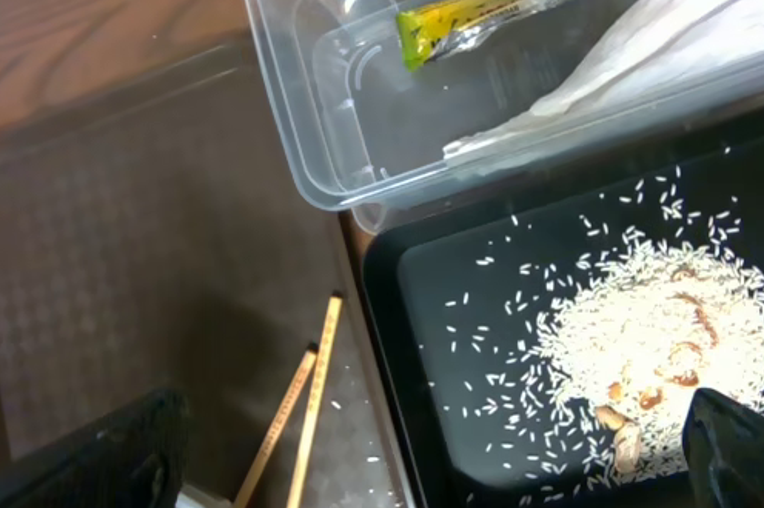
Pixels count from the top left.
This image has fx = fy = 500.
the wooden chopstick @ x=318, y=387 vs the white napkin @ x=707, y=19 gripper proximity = wooden chopstick
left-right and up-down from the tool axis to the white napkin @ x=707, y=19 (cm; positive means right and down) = 15, -7
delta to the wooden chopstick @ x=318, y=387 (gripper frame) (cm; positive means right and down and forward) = -7, 14, 18
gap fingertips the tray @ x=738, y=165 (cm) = 27
